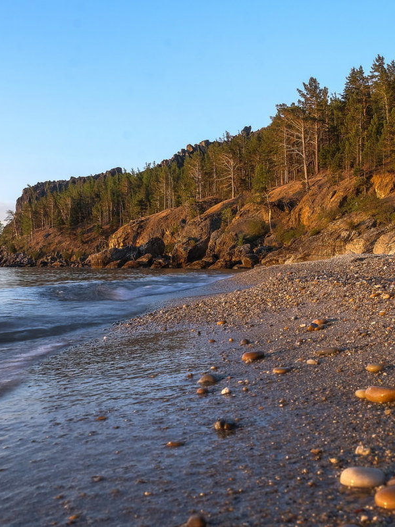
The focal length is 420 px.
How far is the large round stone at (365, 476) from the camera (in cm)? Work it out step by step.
Endpoints: (339, 477), (385, 477)
True size: about 31.6 cm
Size in the image = 385 - 339 = 46 px
Depth = focal length * true size / size in the image = 420 * 31.6 / 46 = 288.5 cm
